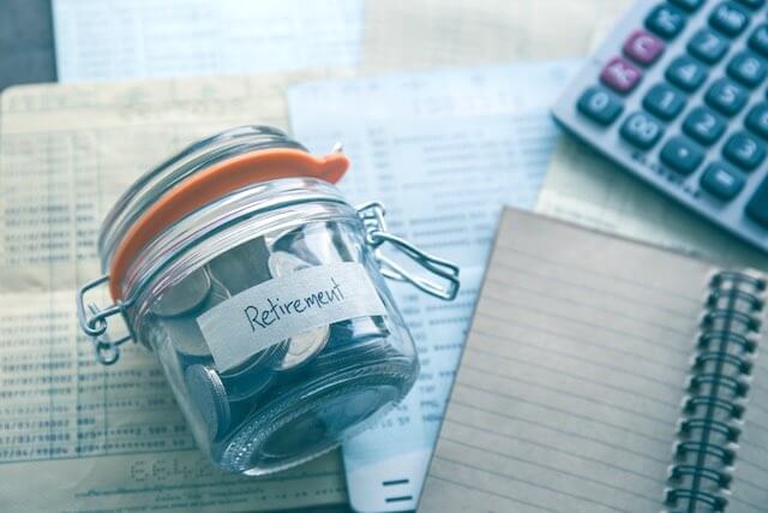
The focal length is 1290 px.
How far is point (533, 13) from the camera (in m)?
0.483
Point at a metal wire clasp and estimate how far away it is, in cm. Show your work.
Location: (412, 252)
Opposite edges: (358, 214), (455, 297)
Size in the image = sqrt((455 - 358)^2 + (297 - 214)^2) = 128 px
True size: about 4.0 cm
Distance from the camera = focal length * true size / size in the image = 1290 * 4.0 / 128 = 40.3 cm
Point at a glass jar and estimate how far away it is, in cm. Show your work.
Location: (262, 296)
Opposite edges: (147, 173), (373, 422)
Size in the image = sqrt((373 - 147)^2 + (422 - 173)^2) = 336 px
True size: about 9.4 cm
Distance from the camera = focal length * true size / size in the image = 1290 * 9.4 / 336 = 36.1 cm
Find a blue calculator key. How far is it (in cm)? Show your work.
Location: (599, 106)
Opposite edges: (580, 97), (619, 113)
Size in the image = sqrt((619 - 580)^2 + (113 - 97)^2) = 42 px
True size: about 1.5 cm
Distance from the camera = focal length * true size / size in the image = 1290 * 1.5 / 42 = 46.1 cm
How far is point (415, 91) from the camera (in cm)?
46.1
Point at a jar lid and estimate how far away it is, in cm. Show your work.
Location: (203, 195)
Opposite edges: (100, 243), (342, 154)
Size in the image = sqrt((342 - 100)^2 + (243 - 154)^2) = 258 px
True size: about 7.2 cm
Distance from the camera = focal length * true size / size in the image = 1290 * 7.2 / 258 = 36.0 cm
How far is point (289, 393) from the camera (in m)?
0.351
